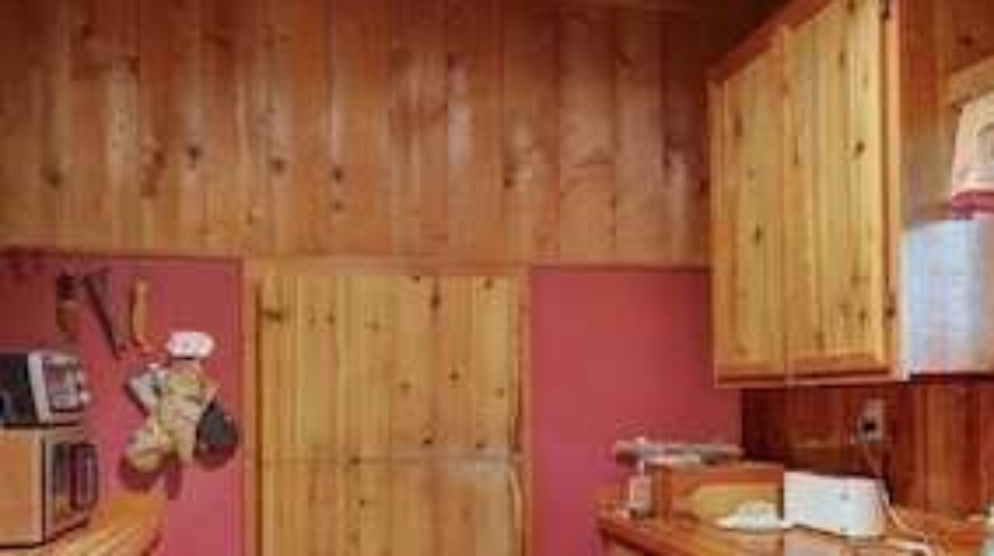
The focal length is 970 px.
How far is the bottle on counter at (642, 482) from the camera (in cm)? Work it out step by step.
Edges: (639, 449), (639, 516)
True span ≈ 21.4 cm
Span in the image = 516 - 449 = 67 px
Distance = focal length * true span / span in the image = 970 * 21.4 / 67 = 309.8 cm
